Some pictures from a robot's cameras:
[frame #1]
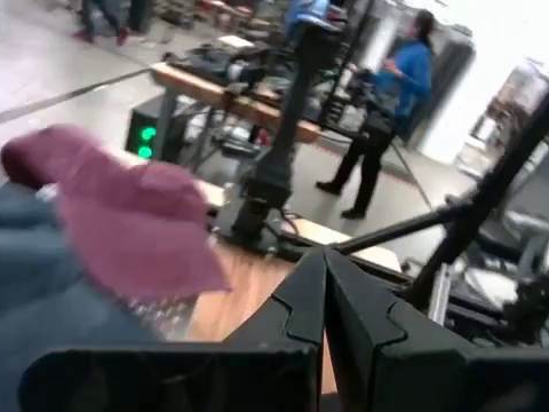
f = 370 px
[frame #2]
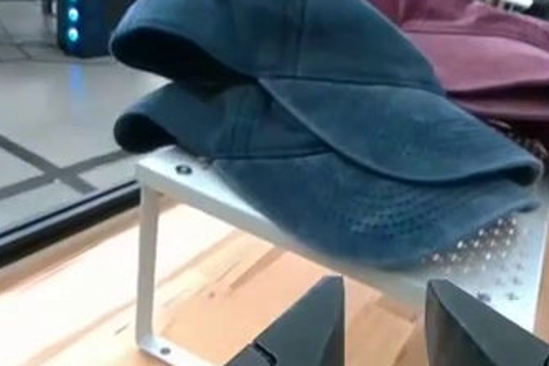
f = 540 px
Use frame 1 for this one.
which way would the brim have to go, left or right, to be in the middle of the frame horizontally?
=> right
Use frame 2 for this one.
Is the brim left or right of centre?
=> right
